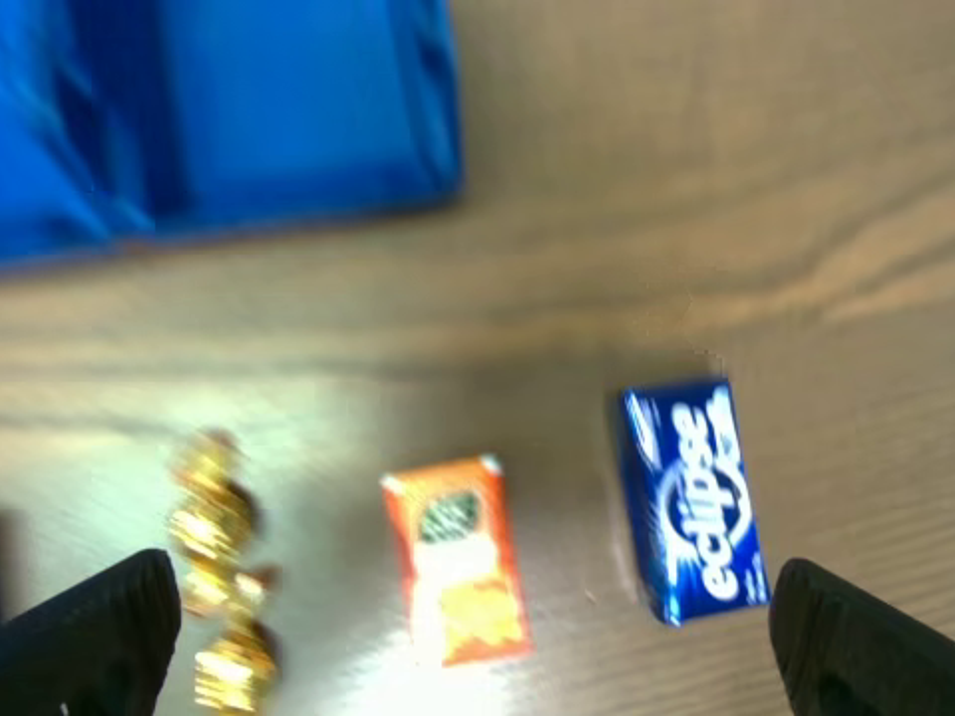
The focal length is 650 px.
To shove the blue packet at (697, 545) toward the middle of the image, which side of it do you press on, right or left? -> right
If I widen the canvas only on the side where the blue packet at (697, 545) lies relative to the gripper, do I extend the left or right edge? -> right
